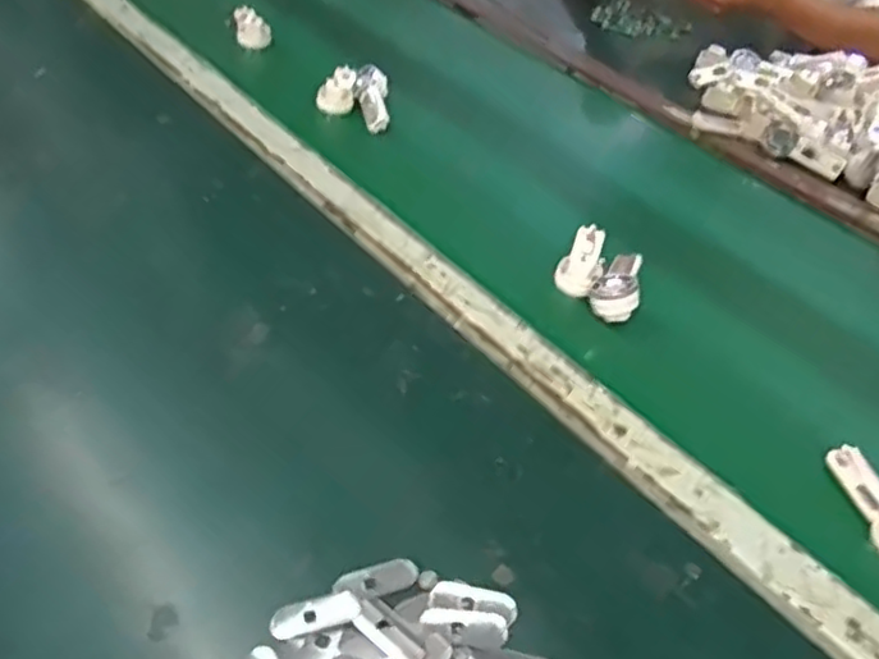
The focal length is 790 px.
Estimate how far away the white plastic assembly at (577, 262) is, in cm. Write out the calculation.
Edges: (602, 229), (565, 294)
True size: about 6.8 cm
Apparent size = sqrt((602 - 565)^2 + (294 - 229)^2) = 75 px
Depth = focal length * true size / apparent size = 790 * 6.8 / 75 = 71.6 cm
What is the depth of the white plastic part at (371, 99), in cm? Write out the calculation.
Edges: (370, 64), (373, 134)
True size: about 7.8 cm
Apparent size = sqrt((373 - 370)^2 + (134 - 64)^2) = 70 px
Depth = focal length * true size / apparent size = 790 * 7.8 / 70 = 88.0 cm
